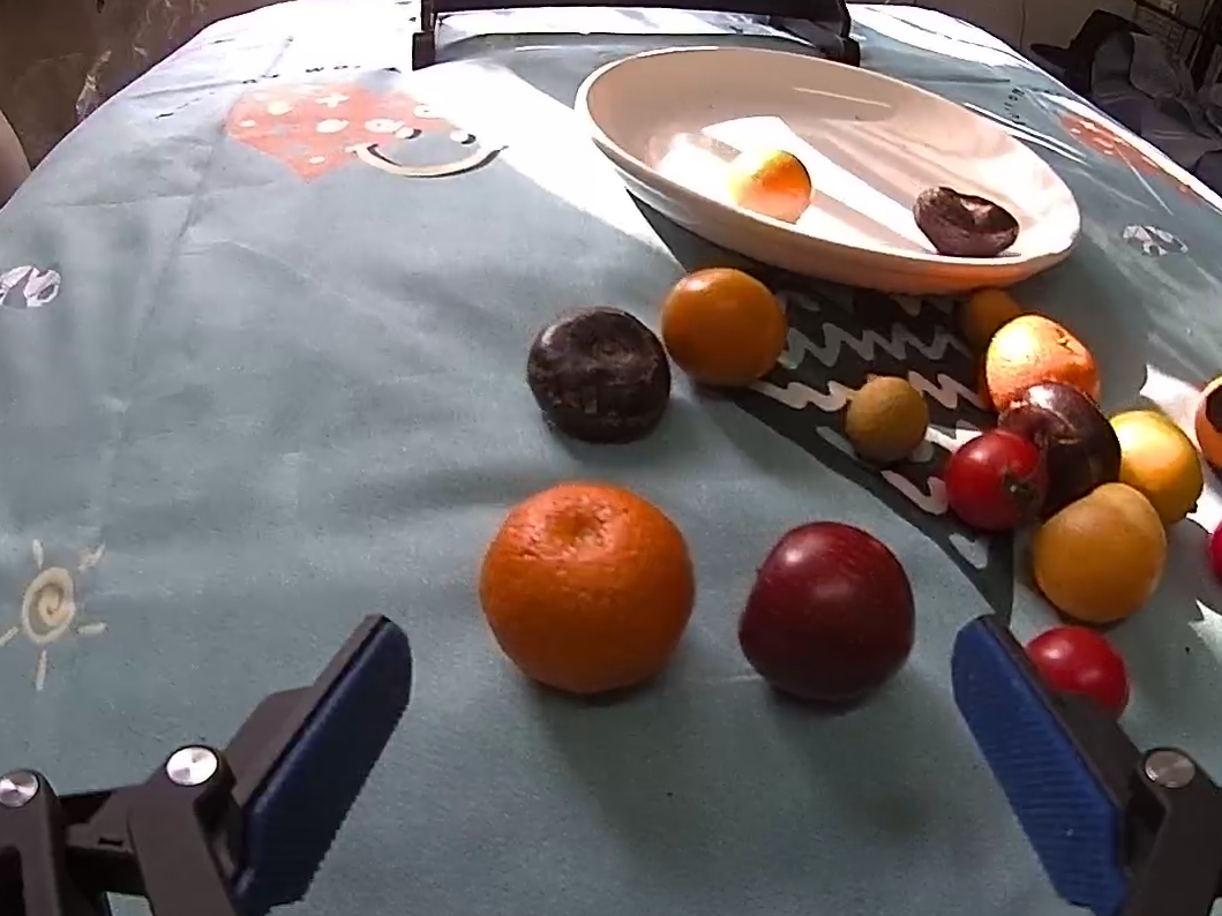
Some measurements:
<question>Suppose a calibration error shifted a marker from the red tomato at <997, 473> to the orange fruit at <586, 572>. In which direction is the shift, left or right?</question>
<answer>left</answer>
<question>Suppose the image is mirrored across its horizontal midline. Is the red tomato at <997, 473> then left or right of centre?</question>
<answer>right</answer>
